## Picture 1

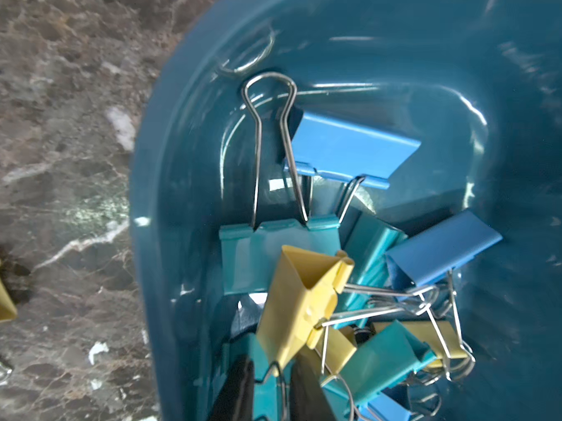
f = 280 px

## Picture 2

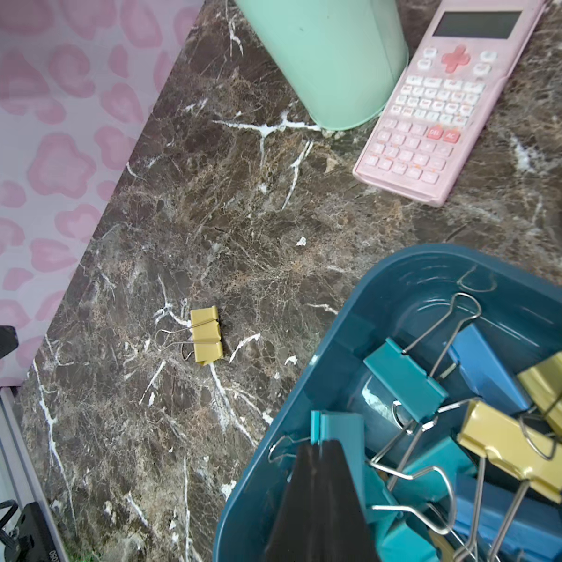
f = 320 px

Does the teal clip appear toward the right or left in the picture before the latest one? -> right
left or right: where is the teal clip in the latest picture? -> right
